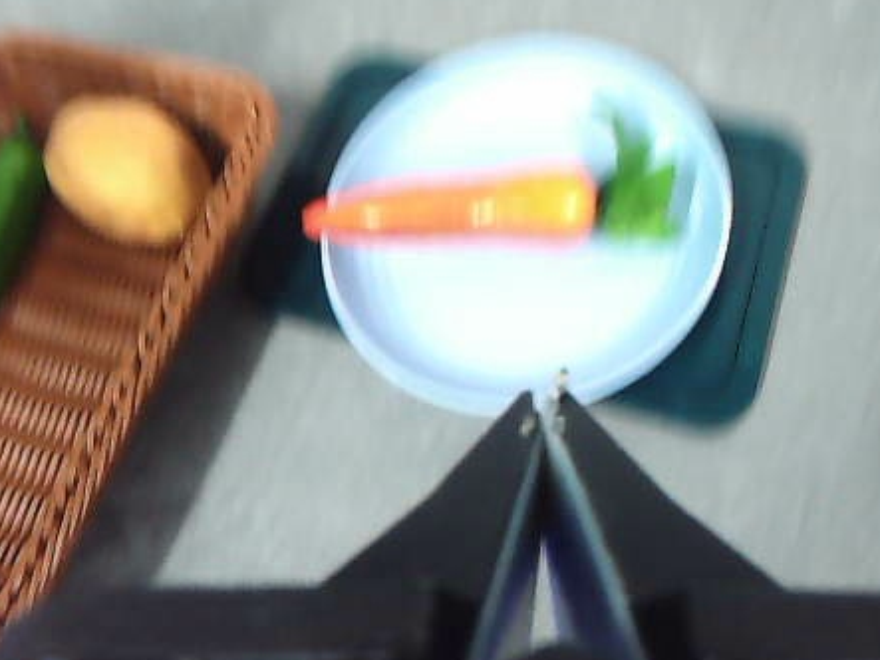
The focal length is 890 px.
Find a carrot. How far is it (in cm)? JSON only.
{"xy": [553, 203], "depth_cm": 41.3}
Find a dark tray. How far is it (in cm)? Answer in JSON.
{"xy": [708, 382], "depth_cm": 41.0}
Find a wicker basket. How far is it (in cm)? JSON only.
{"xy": [8, 444], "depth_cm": 42.9}
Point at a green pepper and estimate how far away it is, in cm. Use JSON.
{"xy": [14, 183], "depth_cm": 46.0}
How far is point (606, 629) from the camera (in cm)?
8.3
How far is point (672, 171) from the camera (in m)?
0.413
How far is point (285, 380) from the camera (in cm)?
44.1
